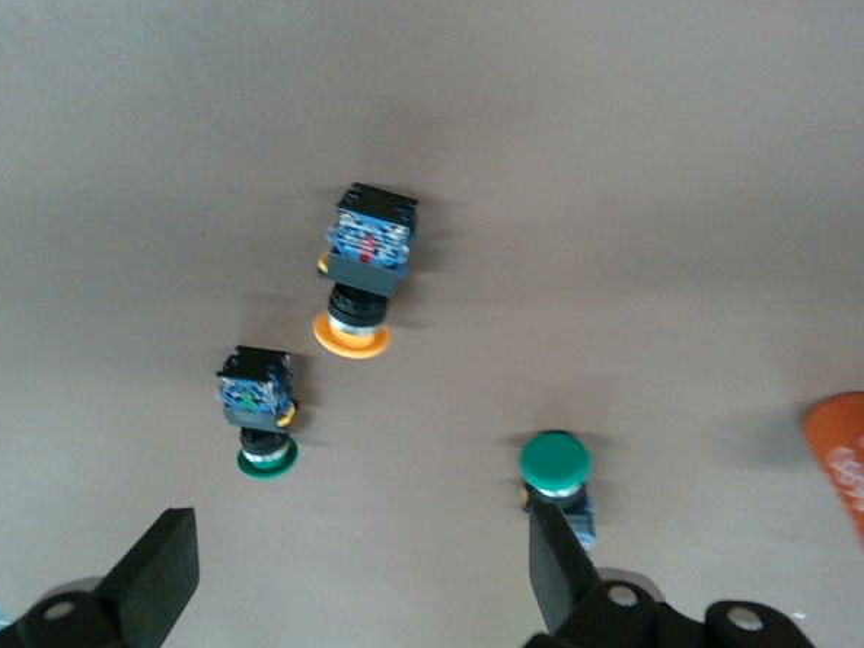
Which way should the end effector shift to line up with the orange cylinder, left or right? Tell me briefly.
=> From what I can see, right.
Looking at the image, how far left or right of the fingertips is the green button at 554,457? Tell me briefly.
=> 94 millimeters right or so.
What is the remaining forward travel for the fingers to reach the green button at 554,457? Tell me briefly.
=> Around 145 millimeters to go.
how far ahead along the gripper direction is the orange cylinder
Tell me briefly.
=> Around 109 millimeters forward.
